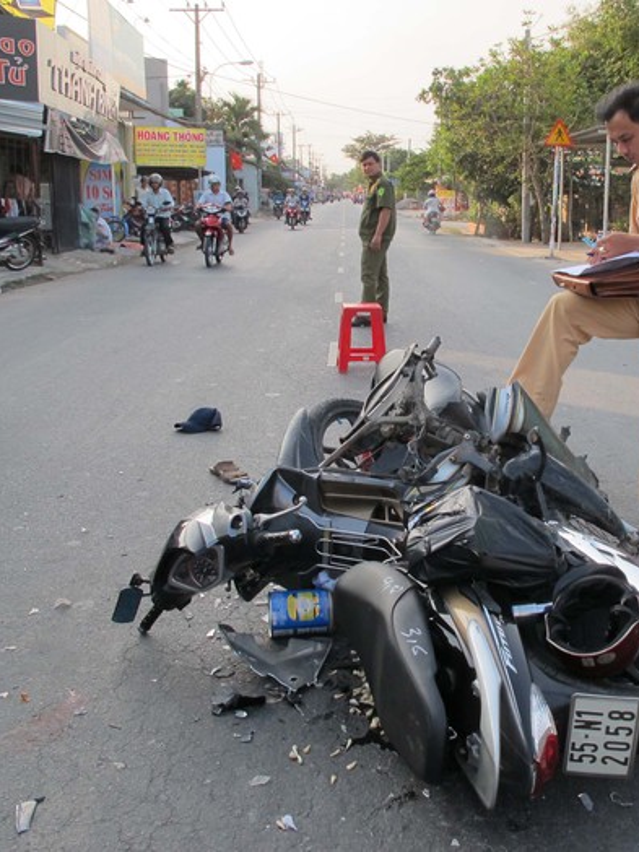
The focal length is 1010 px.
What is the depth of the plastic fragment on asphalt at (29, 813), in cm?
254.7
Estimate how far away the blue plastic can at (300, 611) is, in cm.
310.2
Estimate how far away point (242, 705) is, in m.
3.059
